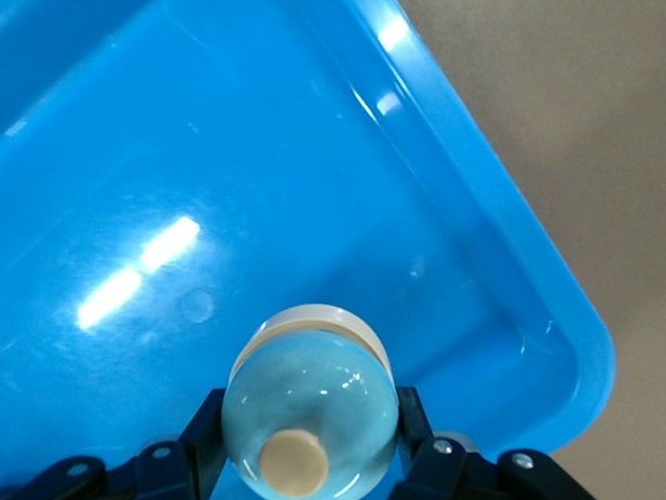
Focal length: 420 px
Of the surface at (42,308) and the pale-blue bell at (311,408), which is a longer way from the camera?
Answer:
surface at (42,308)
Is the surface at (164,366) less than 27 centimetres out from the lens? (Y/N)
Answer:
Y.
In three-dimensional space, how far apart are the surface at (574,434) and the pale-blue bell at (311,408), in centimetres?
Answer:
11.8
